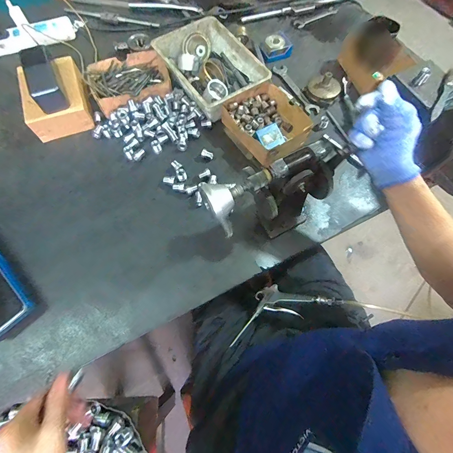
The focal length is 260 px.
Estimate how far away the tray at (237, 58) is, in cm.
61.4
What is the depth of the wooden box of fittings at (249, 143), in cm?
57.8
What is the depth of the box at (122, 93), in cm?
61.3
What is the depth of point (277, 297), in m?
0.562
